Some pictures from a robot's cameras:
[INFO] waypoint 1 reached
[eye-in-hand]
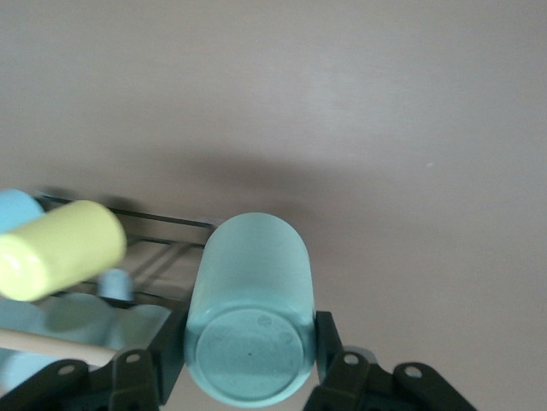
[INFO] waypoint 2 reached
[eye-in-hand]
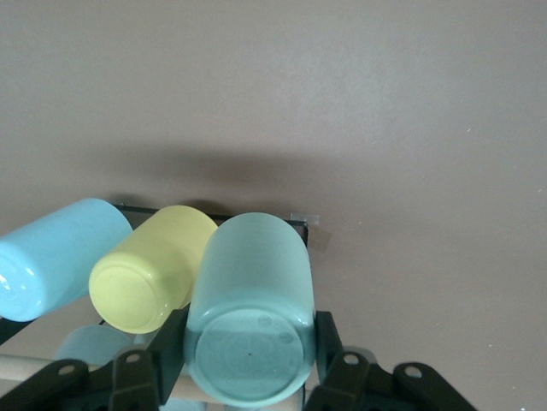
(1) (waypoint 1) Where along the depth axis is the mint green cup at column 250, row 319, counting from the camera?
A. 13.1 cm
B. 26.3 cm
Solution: A
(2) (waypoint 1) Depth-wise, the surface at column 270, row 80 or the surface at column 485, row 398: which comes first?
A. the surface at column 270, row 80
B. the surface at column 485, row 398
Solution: A
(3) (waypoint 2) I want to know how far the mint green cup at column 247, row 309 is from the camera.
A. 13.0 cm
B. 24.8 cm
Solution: A
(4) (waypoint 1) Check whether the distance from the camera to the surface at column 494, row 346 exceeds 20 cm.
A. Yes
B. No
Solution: A
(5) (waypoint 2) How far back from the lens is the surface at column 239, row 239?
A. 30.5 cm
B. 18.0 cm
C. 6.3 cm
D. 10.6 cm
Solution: B
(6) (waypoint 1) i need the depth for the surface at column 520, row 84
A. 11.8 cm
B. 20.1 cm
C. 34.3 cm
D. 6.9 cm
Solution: C
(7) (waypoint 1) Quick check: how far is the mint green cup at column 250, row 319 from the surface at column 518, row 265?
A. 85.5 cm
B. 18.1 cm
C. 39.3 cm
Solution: C
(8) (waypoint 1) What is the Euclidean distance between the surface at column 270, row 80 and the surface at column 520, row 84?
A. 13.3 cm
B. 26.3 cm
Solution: B
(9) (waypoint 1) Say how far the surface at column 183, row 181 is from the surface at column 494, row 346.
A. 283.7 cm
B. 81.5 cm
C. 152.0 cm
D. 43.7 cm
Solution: D
